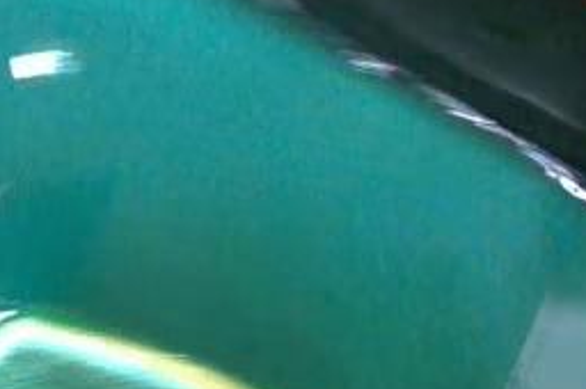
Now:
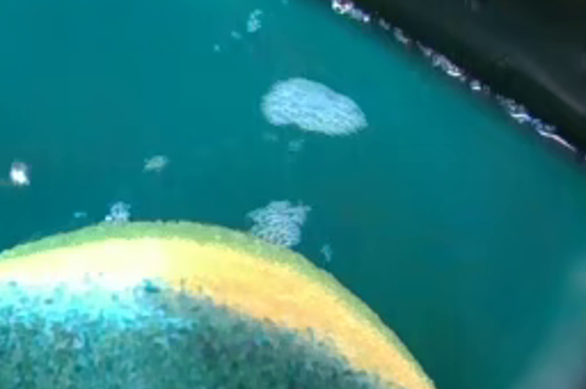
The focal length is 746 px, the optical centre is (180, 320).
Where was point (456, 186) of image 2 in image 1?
[463, 244]
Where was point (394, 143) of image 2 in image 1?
[390, 198]
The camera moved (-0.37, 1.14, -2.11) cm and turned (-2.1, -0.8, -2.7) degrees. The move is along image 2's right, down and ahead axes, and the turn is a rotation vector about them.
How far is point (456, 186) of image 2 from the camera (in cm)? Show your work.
Match in image 1: (463, 244)
Lens distortion: small
Without the rotation = (463, 244) rotated by (2.1, 0.8, 2.7) degrees = (480, 230)
Parallax in y = 230 - 186 = 44 px
Pixels from centre = 230 - 320 = -90 px
Depth = (focal length * move down - pixels from centre * move ahead) / parallax = (746 * 1.14 - (-90) * (-2.11)) / 44 = (850.44 - 189.9) / 44 = 660.54 / 44 = 15.0 cm
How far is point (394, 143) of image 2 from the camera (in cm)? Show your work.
Match in image 1: (390, 198)
Lens distortion: small
Without the rotation = (390, 198) rotated by (2.1, 0.8, 2.7) degrees = (409, 180)
Parallax in y = 180 - 143 = 37 px
Pixels from centre = 180 - 320 = -140 px
Depth = (focal length * move down - pixels from centre * move ahead) / parallax = (746 * 1.14 - (-140) * (-2.11)) / 37 = (850.44 - 295.4) / 37 = 555.04 / 37 = 15.0 cm
